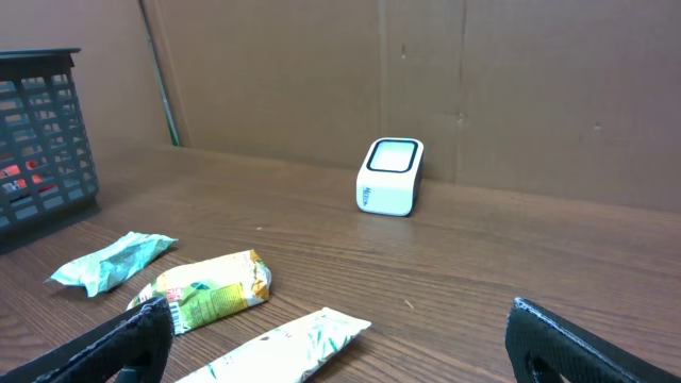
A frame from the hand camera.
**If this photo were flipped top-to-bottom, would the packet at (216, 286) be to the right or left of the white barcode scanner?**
Left.

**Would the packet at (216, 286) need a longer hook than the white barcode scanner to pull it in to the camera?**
No.

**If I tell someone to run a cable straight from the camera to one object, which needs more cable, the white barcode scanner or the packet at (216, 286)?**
The white barcode scanner.

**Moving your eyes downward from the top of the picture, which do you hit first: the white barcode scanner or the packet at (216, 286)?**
The white barcode scanner.

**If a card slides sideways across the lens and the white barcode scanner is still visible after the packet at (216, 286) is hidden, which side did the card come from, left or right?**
Left.

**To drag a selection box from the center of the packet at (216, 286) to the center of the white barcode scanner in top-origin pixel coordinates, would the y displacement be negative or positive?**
Negative.

